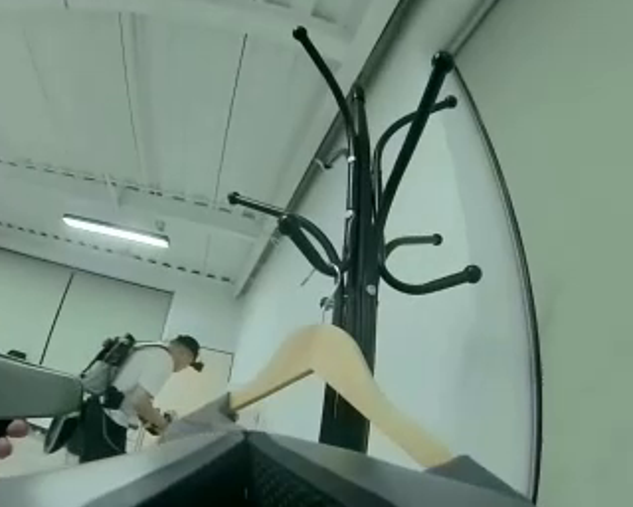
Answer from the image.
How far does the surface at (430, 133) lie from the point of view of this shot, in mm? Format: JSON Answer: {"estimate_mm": 943}
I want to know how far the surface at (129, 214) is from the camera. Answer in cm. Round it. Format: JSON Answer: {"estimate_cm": 301}
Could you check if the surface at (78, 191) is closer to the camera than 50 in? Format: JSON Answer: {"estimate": false}
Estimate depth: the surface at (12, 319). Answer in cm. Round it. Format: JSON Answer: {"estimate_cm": 316}
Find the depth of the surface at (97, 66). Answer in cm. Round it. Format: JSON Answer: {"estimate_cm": 153}
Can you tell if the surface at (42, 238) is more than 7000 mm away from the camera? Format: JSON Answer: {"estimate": false}
